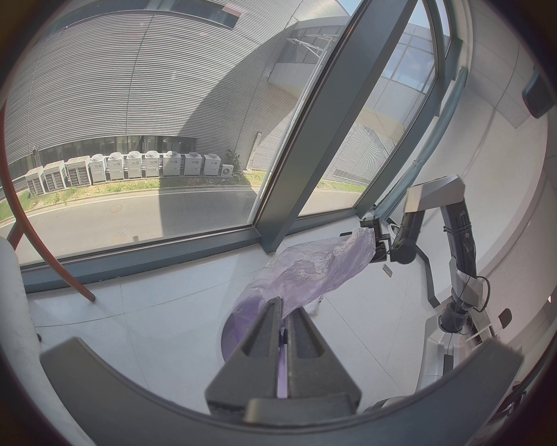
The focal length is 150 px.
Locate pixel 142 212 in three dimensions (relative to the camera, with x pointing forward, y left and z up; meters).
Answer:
(0.391, 0.452, 0.034)

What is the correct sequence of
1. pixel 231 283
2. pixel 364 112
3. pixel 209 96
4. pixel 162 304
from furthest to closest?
pixel 364 112 > pixel 231 283 > pixel 162 304 > pixel 209 96

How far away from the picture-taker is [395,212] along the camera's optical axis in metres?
2.11

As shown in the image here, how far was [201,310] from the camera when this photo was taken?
43.3cm

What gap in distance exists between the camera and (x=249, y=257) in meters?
0.68

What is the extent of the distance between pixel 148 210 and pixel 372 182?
1862 millimetres

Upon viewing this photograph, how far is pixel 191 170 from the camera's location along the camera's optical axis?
1.379 ft

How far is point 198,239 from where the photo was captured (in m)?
0.58

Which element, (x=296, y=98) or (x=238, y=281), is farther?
(x=238, y=281)

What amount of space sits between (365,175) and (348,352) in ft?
4.45

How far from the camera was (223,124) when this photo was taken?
1.249ft

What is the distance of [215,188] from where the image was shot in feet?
1.71

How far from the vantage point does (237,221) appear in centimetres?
69.9

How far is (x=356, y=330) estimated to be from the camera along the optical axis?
0.59m

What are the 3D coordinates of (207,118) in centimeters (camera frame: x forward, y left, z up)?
(34.3, 19.8, 28.9)

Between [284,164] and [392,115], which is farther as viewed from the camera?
[392,115]

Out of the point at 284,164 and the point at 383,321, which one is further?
the point at 383,321

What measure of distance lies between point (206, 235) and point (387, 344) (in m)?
1.09

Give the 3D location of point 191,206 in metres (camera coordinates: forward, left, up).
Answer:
(0.503, 0.317, 0.060)

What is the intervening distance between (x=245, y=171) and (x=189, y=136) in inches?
9.27

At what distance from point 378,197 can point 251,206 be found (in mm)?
1501

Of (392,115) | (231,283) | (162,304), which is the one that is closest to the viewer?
(162,304)

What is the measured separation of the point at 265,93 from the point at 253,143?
17.0 cm
